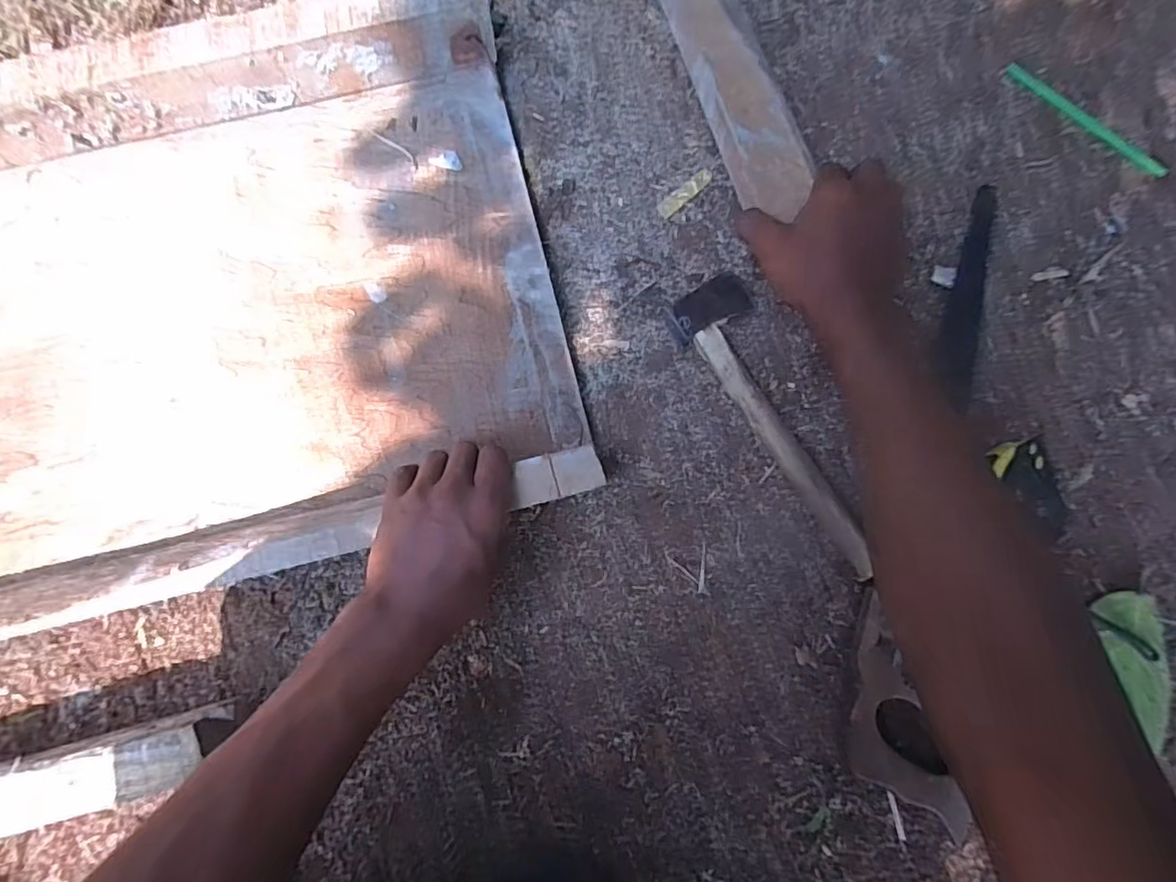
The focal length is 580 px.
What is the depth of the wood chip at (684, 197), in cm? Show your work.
Endpoints: (658, 215), (711, 173)
Real span ~ 5.9 cm
Apparent span = sqrt((711 - 658)**2 + (215 - 173)**2) = 68 px
Distance = focal length * real span / apparent span = 580 * 5.9 / 68 = 50.3 cm
